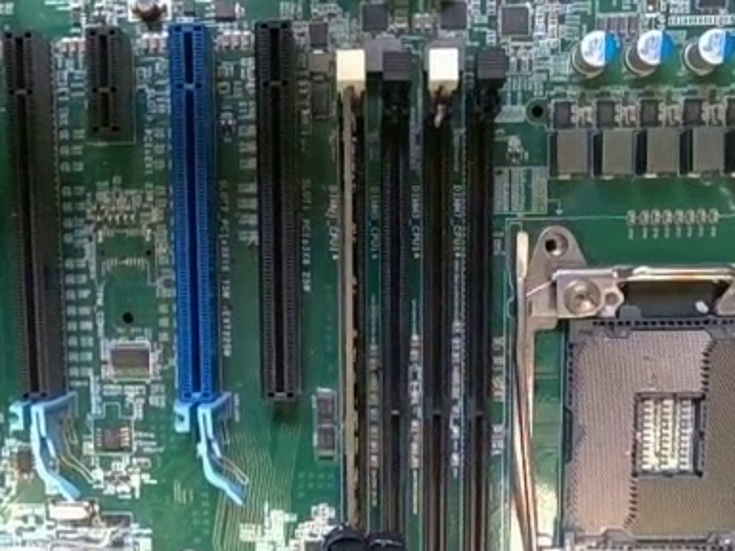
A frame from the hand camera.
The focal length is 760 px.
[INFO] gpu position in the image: Not found.
[INFO] point (334, 509) camera depth: 19 cm.
[INFO] ram pixel: (351, 293)
[INFO] distance camera to point (577, 528): 19 cm.
[INFO] viewer distance to the empty processor socket: 19 cm.
